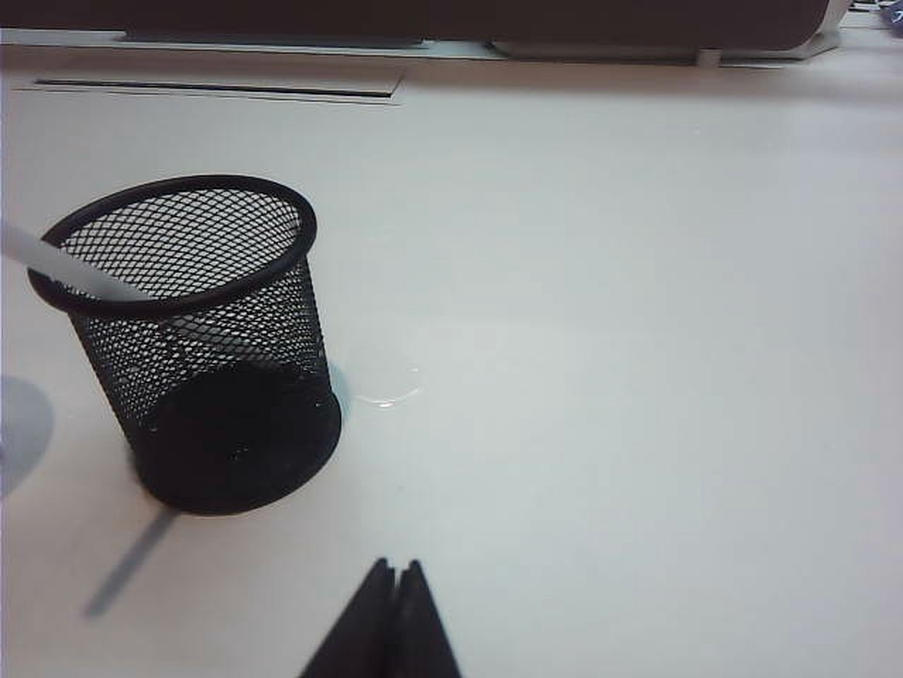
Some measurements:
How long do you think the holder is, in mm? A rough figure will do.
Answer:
130
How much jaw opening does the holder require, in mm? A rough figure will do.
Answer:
77
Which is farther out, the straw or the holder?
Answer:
holder
